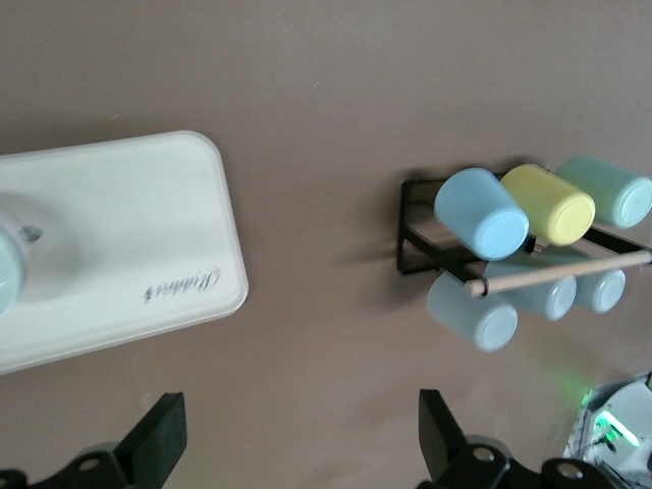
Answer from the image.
What depth would a depth sensor at the camera report for the surface at 104,303? I need it in millimeters. Just the number.
Answer: 443
Can you see the mint cup? Yes or no?
Answer: yes
Give the pixel coordinates of the rod. If something is missing from the image, reply skip.
Answer: 555,273
Who is nearer to the camera, the yellow cup or the surface at 421,179? If something is missing from the image, reply skip.
Answer: yellow cup
Tell me which of the surface at 544,369 and the surface at 48,376 is more distant from the lens.
Answer: surface at 544,369
What's the z-distance of the tray at 122,239 from the camera? I need it in millimeters. Just the number. If something is missing from the image, reply skip.
Answer: 424
